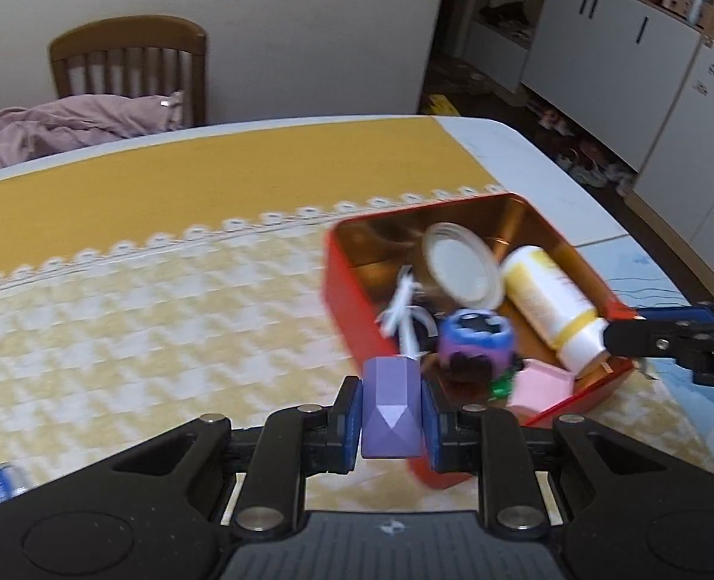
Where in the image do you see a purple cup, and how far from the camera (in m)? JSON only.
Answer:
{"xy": [476, 340], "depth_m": 0.263}

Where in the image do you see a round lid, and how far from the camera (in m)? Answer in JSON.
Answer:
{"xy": [462, 270], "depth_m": 0.323}

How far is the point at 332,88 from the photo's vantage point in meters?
1.211

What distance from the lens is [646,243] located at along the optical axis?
1.698 meters

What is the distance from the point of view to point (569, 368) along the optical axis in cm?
29.2

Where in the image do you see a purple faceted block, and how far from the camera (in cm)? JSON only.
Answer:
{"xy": [390, 407], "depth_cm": 14.0}

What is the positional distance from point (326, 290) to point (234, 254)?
92mm

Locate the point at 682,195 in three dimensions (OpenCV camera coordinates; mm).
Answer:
(1456, -424, 1577)

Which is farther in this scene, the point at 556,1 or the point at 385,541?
the point at 556,1

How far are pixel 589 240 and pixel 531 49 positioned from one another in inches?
91.58

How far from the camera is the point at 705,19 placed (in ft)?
3.945

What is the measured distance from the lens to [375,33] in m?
1.119

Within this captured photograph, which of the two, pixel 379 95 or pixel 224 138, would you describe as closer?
pixel 224 138

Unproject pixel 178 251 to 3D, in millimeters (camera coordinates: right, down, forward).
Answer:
(-153, -32, 359)

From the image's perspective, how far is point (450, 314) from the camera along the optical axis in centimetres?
30.5

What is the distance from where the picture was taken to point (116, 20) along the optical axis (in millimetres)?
773

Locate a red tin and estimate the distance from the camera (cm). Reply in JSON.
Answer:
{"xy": [348, 295], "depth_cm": 28.1}

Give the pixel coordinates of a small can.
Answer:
[3, 483]

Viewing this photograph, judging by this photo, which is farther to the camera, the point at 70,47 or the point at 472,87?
the point at 472,87

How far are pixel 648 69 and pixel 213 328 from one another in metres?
2.152

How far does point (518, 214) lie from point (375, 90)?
1058 mm

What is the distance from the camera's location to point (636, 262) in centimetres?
42.9
